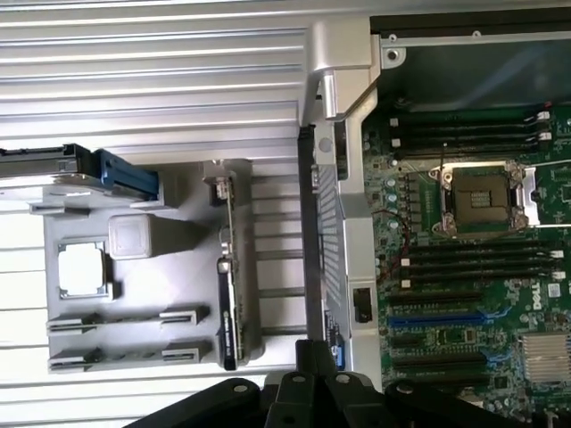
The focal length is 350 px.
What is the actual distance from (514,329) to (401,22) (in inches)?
12.33

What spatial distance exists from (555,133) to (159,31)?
1.423 feet

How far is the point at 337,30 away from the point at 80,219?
0.311 m

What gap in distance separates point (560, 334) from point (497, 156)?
0.187m

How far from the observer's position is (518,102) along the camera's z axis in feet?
1.128

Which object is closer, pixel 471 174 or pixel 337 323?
pixel 337 323

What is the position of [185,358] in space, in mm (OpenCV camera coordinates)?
(-96, 135, 337)

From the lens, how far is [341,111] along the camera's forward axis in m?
0.207

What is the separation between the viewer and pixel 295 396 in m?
0.097

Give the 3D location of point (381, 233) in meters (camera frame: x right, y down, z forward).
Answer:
(0.097, 0.015, 0.353)

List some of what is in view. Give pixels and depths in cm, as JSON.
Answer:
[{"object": "socket", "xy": [482, 195], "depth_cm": 35.3}]

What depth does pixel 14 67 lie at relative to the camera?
38.2 cm

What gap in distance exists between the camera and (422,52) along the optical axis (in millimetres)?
215

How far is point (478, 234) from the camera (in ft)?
1.152

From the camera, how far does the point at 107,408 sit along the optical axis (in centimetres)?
36.2

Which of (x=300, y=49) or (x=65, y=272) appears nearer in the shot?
(x=65, y=272)

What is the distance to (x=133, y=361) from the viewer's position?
34.7 cm

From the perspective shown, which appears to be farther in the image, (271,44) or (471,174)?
(271,44)
